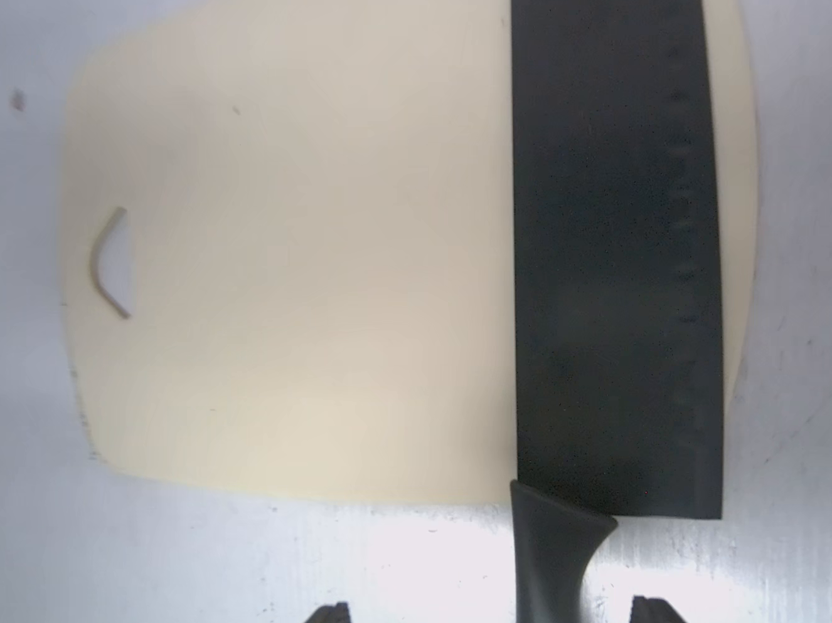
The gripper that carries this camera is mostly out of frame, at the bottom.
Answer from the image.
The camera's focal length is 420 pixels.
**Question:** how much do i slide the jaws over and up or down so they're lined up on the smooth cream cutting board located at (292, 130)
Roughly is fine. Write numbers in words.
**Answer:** left by six centimetres and up by nine centimetres

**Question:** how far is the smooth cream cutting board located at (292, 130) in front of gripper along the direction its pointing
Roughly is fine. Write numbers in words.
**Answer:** twelve centimetres

